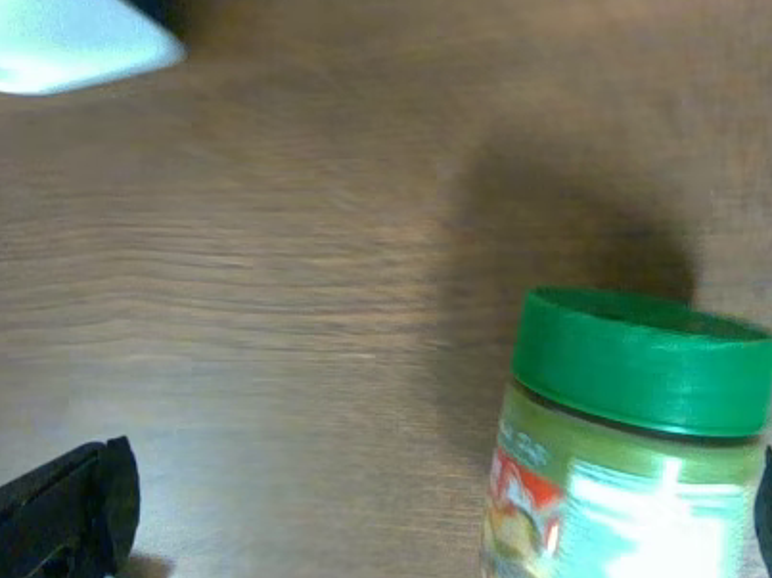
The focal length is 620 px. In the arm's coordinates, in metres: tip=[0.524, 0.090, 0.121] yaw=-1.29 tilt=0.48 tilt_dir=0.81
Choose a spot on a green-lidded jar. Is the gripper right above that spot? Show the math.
Green-lidded jar: at (631, 452)
Going straight down, the gripper lands at: (523, 350)
Error right in the picture ~ 0.032 m
Error up in the picture ~ -0.008 m
Picture right, in the arm's axes = (cos(yaw), sin(yaw)) = (cos(-1.29), sin(-1.29)) = (0.277, -0.961)
Picture up, in the arm's axes = (-sin(yaw), cos(yaw)) = (0.961, 0.277)
Move = error right * picture right + error up * picture up = 0.032 * (0.277, -0.961) + (-0.008) * (0.961, 0.277) = (0.001, -0.033) m
Goal = tip + move = (0.524, 0.090) + (0.001, -0.033) = (0.525, 0.057) m
Length of the move = sqrt(0.001**2 + (-0.033)**2) = 0.033 m
Lined up (within 0.02 m)? 0.033 >= 0.02, so no
